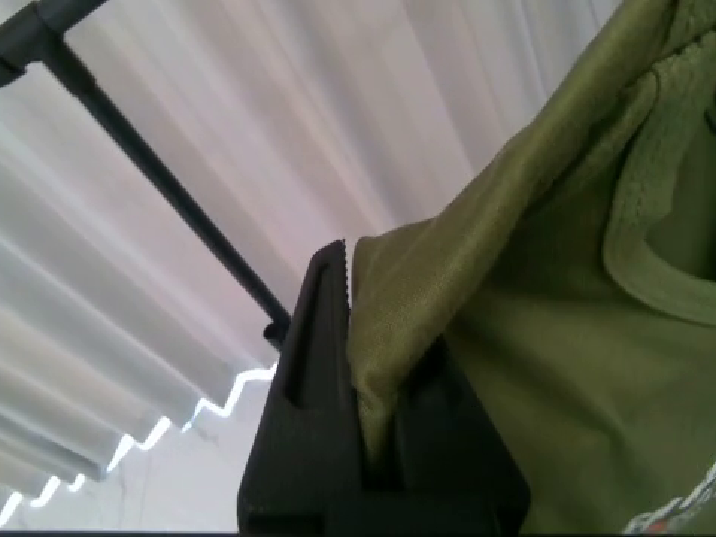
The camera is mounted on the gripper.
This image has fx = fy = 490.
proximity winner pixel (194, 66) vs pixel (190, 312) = Pixel (194, 66).
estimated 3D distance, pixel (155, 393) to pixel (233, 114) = 90.1 cm.
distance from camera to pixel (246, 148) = 108.8 cm.
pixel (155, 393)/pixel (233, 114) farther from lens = Pixel (155, 393).
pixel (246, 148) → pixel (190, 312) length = 50.7 cm.
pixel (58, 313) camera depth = 119.2 cm.
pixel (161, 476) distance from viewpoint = 143.6 cm.
